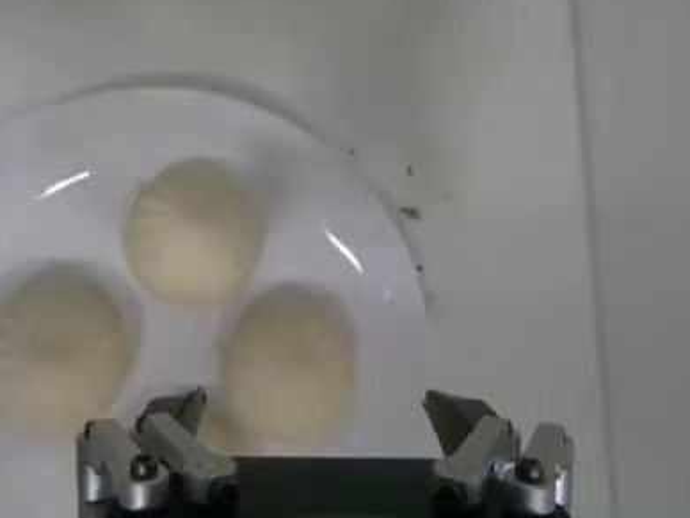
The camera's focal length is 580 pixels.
Question: Tell me the distance between the camera and the baozi @ (x=191, y=228).
Answer: 32.8 cm or so.

Question: Tell me the distance between the camera and pixel (x=102, y=104).
Answer: 30.1 cm or so.

Question: Tell me the distance between the camera and pixel (x=32, y=438).
Answer: 29.5 cm or so.

Question: Tell me the distance between the camera and pixel (x=290, y=84).
Answer: 36.2 cm or so.

Question: Tell me the distance between the camera and pixel (x=160, y=356).
Answer: 32.0 cm or so.

Question: Tell me the distance between the camera and pixel (x=146, y=385).
Answer: 31.6 cm or so.

Question: I need to know which of pixel (x=534, y=125) and pixel (x=13, y=54) is farther from the camera.
Answer: Farther: pixel (x=534, y=125)

